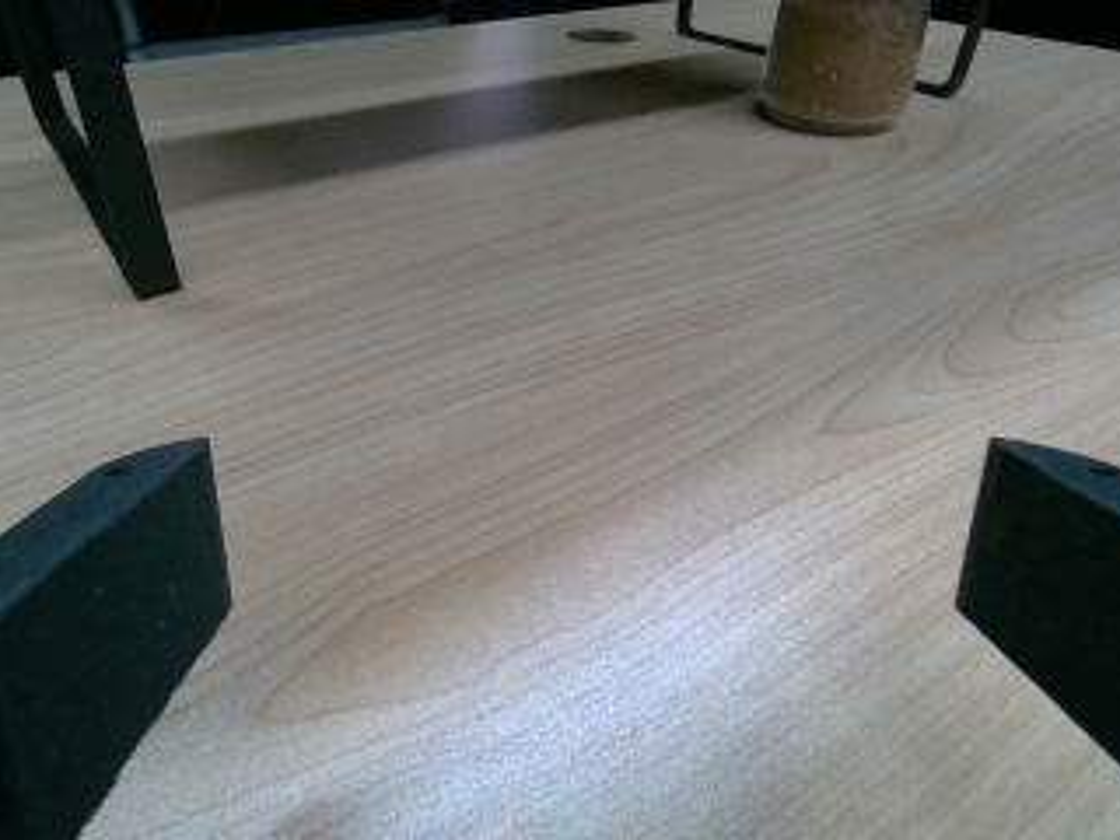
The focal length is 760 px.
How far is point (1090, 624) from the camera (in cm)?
7.7
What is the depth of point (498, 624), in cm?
17.3
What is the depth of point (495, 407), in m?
0.237
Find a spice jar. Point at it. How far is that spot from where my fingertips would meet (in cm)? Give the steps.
Where the fingertips would meet: pixel (579, 470), depth: about 11.4 cm
Spice jar: pixel (845, 43), depth: about 42.2 cm
Forward = object depth - fingertip depth = 42.2 - 11.4 = 30.8 cm
Right of the fingertips: about 17.5 cm
Down from the fingertips: about -21.8 cm
Straight-line distance = sqrt(forward^2 + right^2 + down^2) = sqrt(30.8^2 + 17.5^2 + (-21.8)^2) = 41.6 cm
